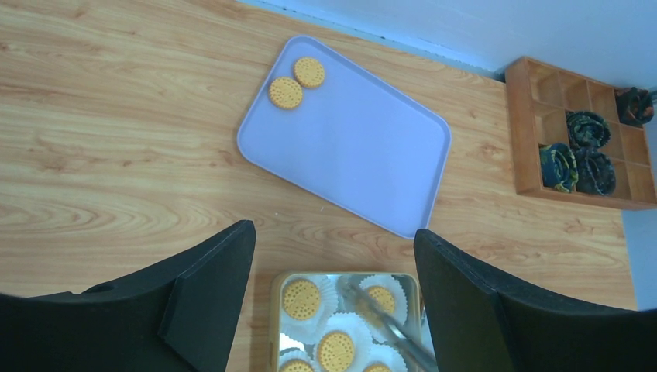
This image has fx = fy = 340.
Could a hand that only just wraps around the cookie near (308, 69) manage to wrap around the purple tray near (356, 146)? Format: JSON

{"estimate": "no"}

Suppose the purple tray near (356, 146) and the cookie traded containers that were each made to measure. Which would end up with spare room, the cookie or the purple tray near (356, 146)? Format: JSON

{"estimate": "the cookie"}

